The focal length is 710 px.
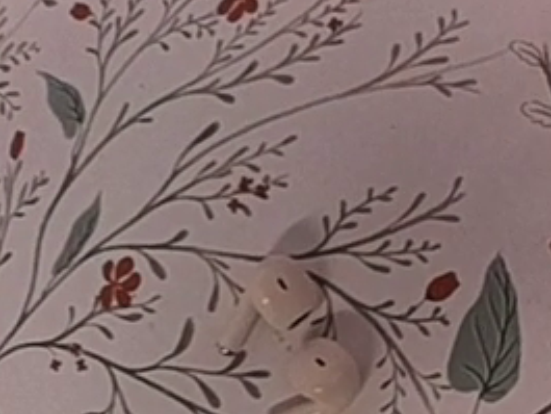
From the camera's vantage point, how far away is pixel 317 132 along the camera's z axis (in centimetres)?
18.5

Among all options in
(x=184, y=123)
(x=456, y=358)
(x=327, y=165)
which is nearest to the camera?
(x=456, y=358)

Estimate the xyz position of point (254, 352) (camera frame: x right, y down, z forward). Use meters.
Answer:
(-0.005, 0.037, 0.180)

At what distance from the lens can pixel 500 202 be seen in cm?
16.1

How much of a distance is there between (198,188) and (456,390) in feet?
0.291

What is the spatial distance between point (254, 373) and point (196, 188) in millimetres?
54

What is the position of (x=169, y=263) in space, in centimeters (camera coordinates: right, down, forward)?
(-3.0, 1.6, 19.7)

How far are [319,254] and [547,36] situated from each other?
0.079m

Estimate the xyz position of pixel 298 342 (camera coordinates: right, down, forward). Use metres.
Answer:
(0.006, 0.034, 0.175)

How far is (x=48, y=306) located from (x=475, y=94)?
0.463 feet

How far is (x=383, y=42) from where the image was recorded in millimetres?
181

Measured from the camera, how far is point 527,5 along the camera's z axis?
16.6 centimetres

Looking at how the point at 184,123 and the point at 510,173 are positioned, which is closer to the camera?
the point at 510,173

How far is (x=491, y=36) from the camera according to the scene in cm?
16.9

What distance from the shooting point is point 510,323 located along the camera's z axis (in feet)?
0.506

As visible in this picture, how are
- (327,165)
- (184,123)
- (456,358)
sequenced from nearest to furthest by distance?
1. (456,358)
2. (327,165)
3. (184,123)

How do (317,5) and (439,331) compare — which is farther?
(317,5)

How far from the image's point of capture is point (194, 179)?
19.8 centimetres

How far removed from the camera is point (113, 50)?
8.73 inches

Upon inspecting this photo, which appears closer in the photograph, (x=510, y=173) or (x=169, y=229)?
(x=510, y=173)

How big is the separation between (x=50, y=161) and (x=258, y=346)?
0.318 ft

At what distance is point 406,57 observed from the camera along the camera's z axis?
17.8 cm

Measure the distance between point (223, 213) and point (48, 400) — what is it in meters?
0.082
